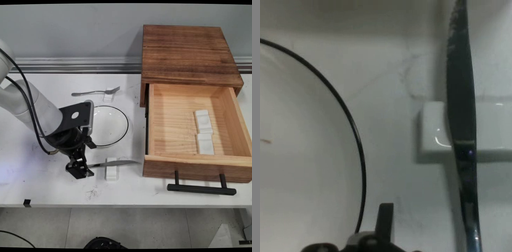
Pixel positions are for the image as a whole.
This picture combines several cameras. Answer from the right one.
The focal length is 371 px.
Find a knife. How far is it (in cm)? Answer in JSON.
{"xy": [462, 147], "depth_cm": 21.6}
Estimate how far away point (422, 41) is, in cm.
24.2
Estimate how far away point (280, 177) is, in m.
0.230
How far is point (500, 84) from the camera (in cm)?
23.7
